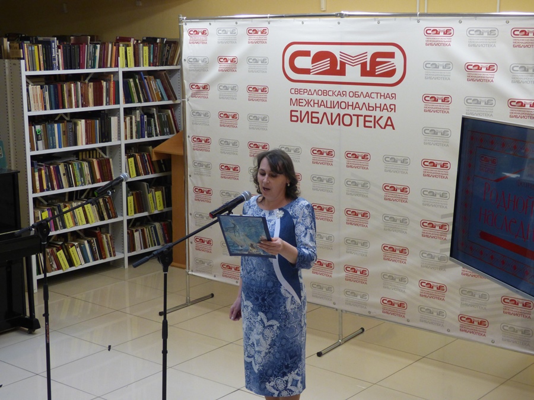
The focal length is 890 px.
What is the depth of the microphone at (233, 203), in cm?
426.9
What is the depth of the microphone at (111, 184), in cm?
502.9
